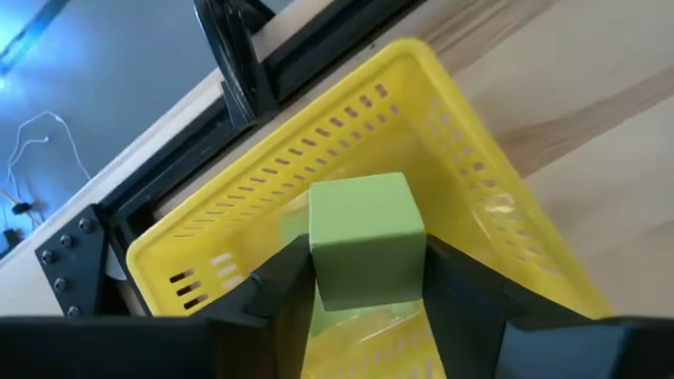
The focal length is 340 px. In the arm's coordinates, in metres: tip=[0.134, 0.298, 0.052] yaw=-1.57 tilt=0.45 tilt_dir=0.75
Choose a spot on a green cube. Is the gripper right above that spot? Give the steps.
Green cube: pixel (365, 222)
Where the gripper would land: (370, 252)
Offset right in the image ≈ 0.003 m
Offset up in the image ≈ 0.011 m
Image right, in the arm's axes = (cos(yaw), sin(yaw)) = (cos(-1.57), sin(-1.57)) = (0.001, -1.000)
Image up, in the arm's axes = (-sin(yaw), cos(yaw)) = (1.000, 0.001)
Move = offset right × image right + offset up × image up = 0.003 × (0.001, -1.000) + 0.011 × (1.000, 0.001) = (0.011, -0.003) m
New position = tip + move = (0.134, 0.298) + (0.011, -0.003) = (0.145, 0.295) m
Distance to move = √(0.011² + (-0.003)²) = 0.011 m
Lined up (within 0.02 m)? 0.011 < 0.02, so yes
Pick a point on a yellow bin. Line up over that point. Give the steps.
Yellow bin: pixel (392, 121)
Where the gripper would land: (370, 252)
Offset right in the image ≈ -0.002 m
Offset up in the image ≈ 0.051 m
Image right, in the arm's axes = (cos(yaw), sin(yaw)) = (cos(-1.57), sin(-1.57)) = (0.001, -1.000)
Image up, in the arm's axes = (-sin(yaw), cos(yaw)) = (1.000, 0.001)
Move = offset right × image right + offset up × image up = -0.002 × (0.001, -1.000) + 0.051 × (1.000, 0.001) = (0.051, 0.002) m
New position = tip + move = (0.134, 0.298) + (0.051, 0.002) = (0.185, 0.300) m
Distance to move = √(0.051² + 0.002²) = 0.051 m
Lined up already (within 0.02 m)? 0.051 ≥ 0.02, so no
